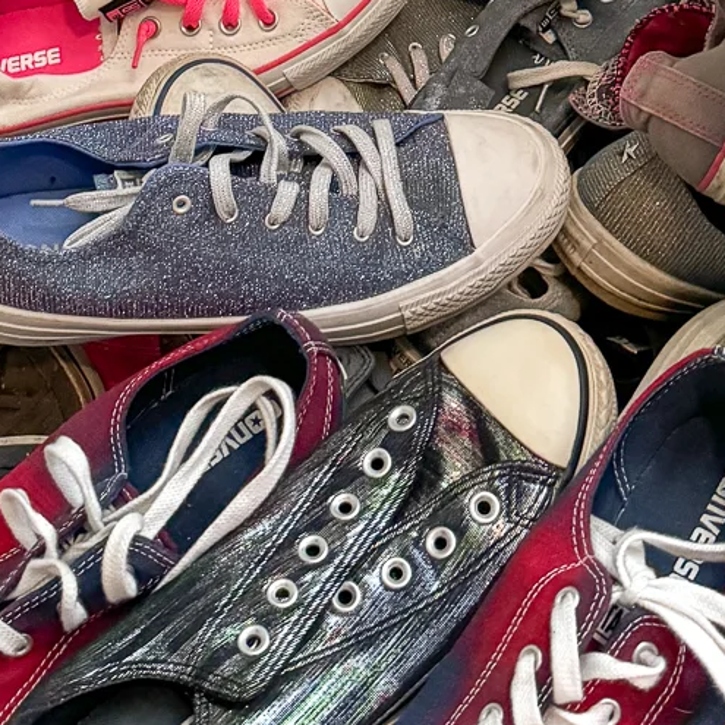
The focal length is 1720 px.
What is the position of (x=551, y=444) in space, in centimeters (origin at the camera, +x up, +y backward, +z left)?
(-4, -93, -10)

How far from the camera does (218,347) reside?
3.14 ft

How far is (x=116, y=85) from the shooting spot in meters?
1.21

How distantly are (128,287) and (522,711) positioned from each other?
1.19 feet

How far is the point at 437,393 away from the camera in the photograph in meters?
0.90

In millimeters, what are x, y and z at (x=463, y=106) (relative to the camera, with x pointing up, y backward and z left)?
(181, -1215, -71)

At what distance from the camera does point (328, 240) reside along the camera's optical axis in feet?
3.35

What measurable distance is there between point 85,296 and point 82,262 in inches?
0.8

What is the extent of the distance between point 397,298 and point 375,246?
33mm

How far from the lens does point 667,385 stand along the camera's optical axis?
34.9 inches

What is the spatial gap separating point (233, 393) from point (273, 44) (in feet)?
1.24

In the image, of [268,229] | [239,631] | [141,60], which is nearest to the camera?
[239,631]

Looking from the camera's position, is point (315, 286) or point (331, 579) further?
point (315, 286)

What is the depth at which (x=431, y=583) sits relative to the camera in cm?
88

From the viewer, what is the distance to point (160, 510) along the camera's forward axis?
88 cm

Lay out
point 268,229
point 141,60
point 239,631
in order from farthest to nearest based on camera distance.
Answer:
point 141,60 → point 268,229 → point 239,631

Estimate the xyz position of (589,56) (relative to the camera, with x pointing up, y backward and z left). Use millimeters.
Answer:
(217, -1223, -161)

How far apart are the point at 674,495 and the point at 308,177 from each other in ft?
0.99

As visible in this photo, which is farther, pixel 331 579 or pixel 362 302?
pixel 362 302

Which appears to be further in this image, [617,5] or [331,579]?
[617,5]

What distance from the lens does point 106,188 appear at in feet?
3.56

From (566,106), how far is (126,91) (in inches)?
12.2

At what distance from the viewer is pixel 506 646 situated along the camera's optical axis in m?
0.84
